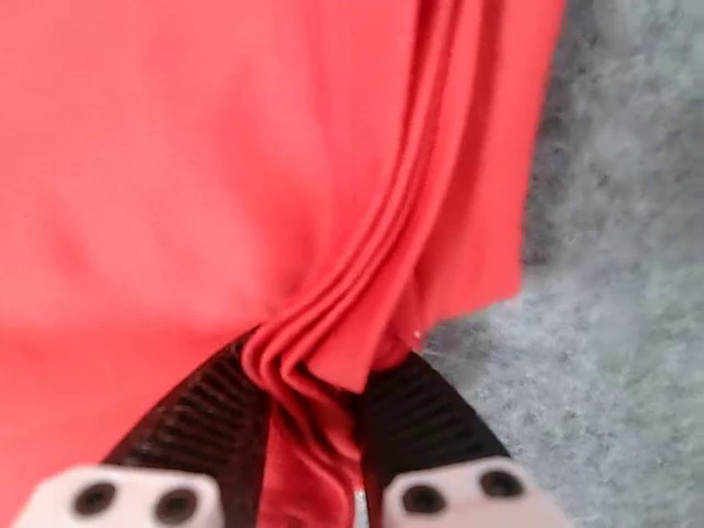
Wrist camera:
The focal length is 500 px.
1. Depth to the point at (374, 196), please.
It's about 10cm away.
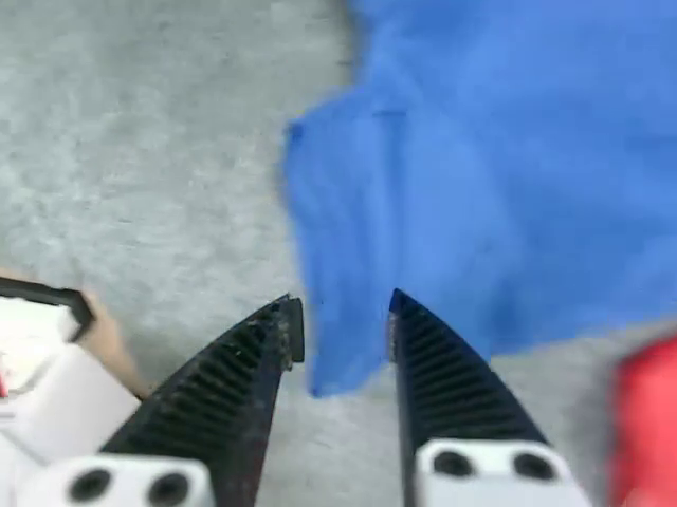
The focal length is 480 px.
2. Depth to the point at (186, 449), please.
It's about 8cm away.
